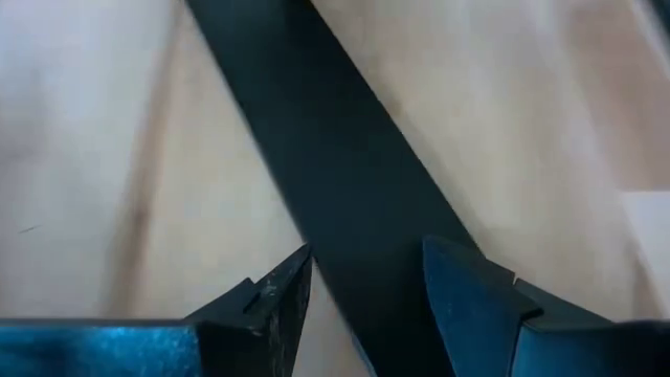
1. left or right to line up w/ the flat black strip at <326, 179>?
Left.
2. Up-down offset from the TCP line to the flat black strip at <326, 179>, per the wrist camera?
Up 1.7cm.
